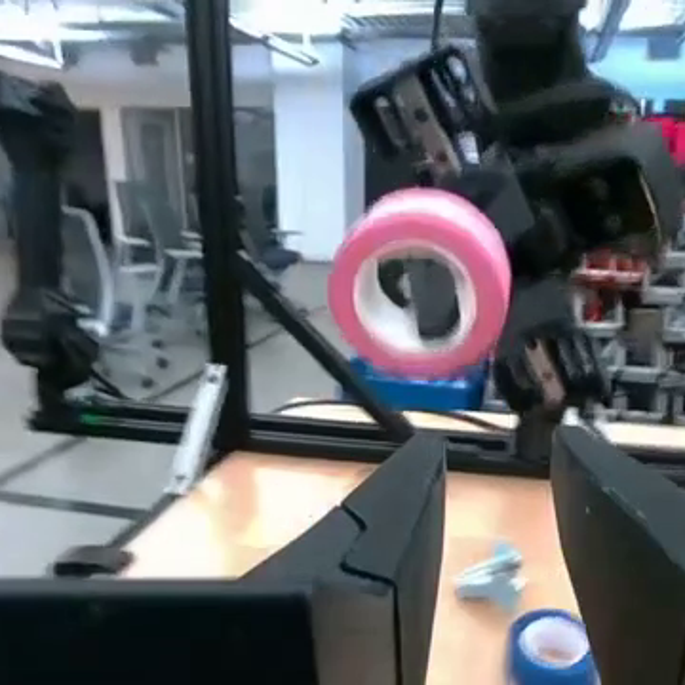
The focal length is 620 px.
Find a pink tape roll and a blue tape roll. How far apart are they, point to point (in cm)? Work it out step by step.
Pink tape roll: at (423, 225), depth ~ 19.6 cm
Blue tape roll: at (550, 659), depth ~ 39.6 cm
Gap in the image plane ~ 25.2 cm
Depth gap = 39.6 - 19.6 = 20.0 cm
Straight-line distance = sqrt(gap in the image plane**2 + depth gap**2) = sqrt(25.2**2 + 20.0**2) = 32.2 cm
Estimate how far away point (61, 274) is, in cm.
75.7
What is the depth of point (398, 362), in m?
0.219
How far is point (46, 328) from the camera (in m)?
0.723
